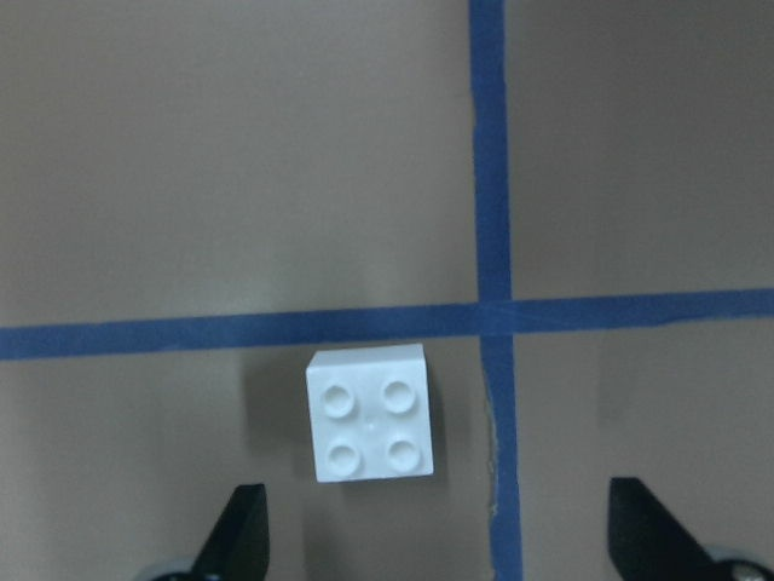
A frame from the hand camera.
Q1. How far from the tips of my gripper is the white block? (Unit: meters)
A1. about 0.034 m

